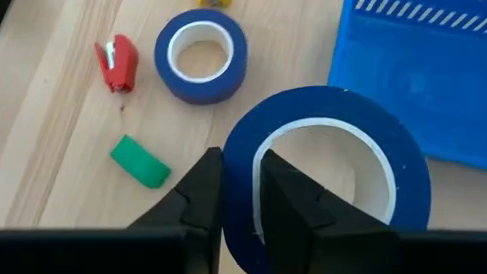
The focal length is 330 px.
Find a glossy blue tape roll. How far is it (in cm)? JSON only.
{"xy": [202, 24], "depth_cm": 21.6}
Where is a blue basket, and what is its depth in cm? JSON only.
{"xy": [433, 52], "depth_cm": 22.1}
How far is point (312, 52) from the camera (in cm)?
23.0
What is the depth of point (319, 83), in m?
0.224
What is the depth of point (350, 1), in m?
0.177
